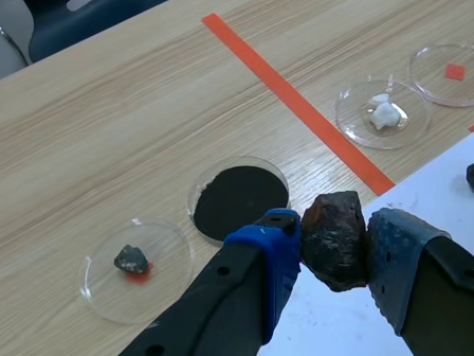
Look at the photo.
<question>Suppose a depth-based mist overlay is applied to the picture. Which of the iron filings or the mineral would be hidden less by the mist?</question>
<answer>The mineral</answer>
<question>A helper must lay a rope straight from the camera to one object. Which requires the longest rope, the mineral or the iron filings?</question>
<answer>The iron filings</answer>
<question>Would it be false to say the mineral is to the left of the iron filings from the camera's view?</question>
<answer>Yes</answer>
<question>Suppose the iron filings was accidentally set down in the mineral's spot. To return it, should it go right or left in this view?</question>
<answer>Left</answer>
